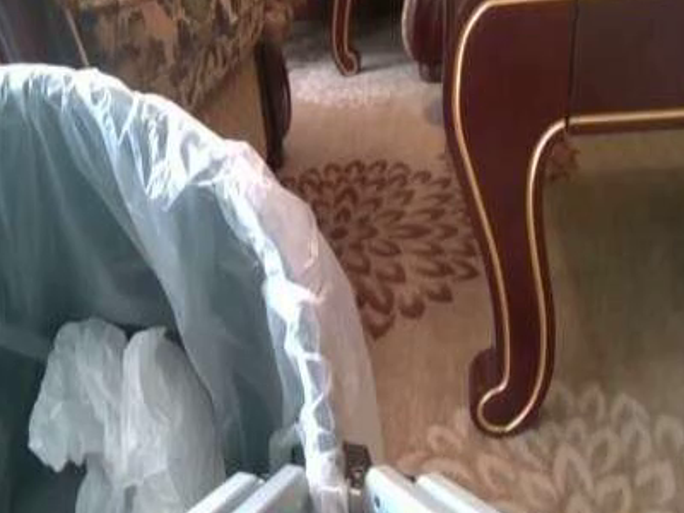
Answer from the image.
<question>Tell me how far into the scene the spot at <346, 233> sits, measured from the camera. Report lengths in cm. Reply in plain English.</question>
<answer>The depth is 112 centimetres.</answer>
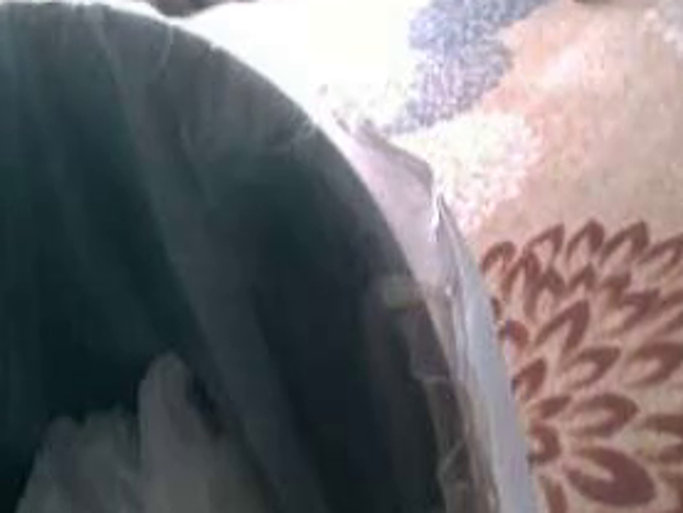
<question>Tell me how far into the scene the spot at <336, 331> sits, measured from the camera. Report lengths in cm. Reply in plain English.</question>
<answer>The depth is 20 centimetres.</answer>
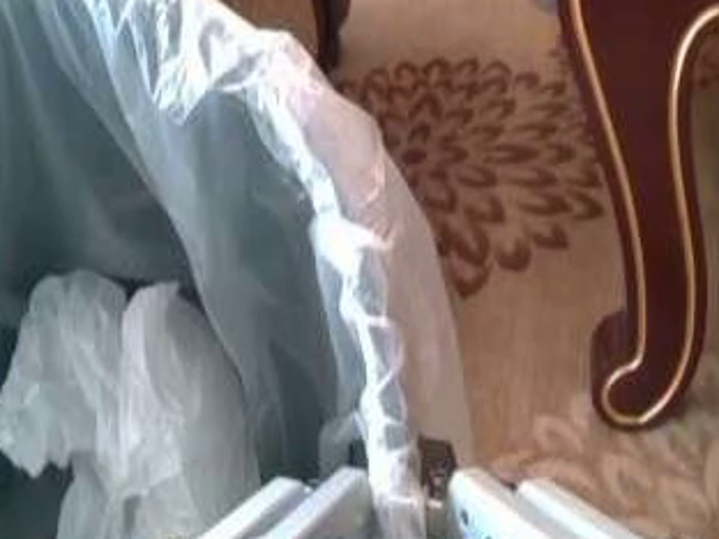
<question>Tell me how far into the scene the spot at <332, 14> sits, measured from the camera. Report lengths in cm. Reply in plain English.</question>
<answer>The depth is 135 centimetres.</answer>
